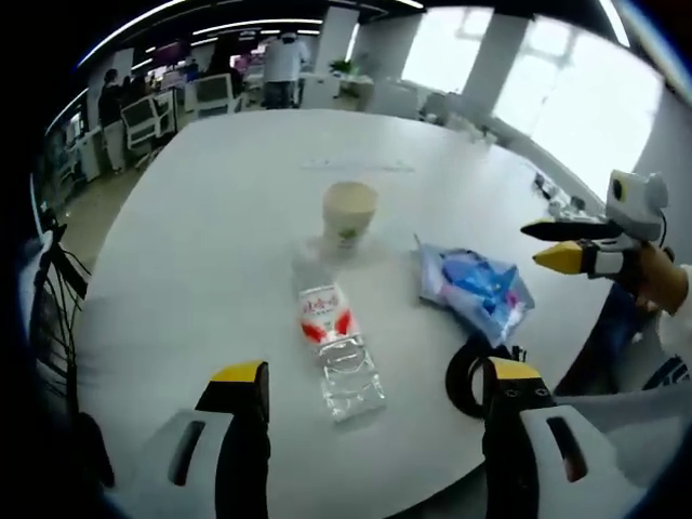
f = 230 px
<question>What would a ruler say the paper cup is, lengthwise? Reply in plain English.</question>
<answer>The real-world length of the paper cup comes to approximately 9.1 centimetres.</answer>
